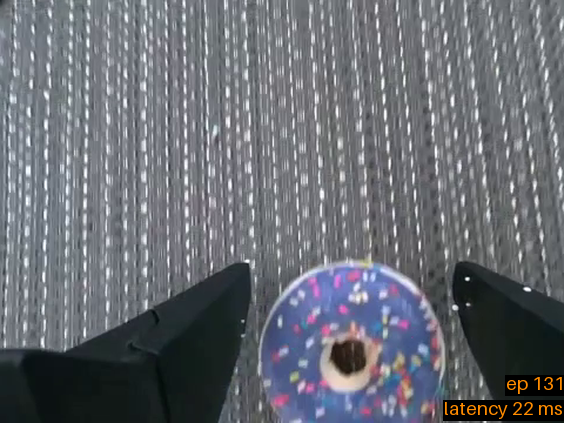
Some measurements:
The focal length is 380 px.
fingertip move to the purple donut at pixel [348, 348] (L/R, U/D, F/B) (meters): 0.003 left; 0.012 down; 0.014 back
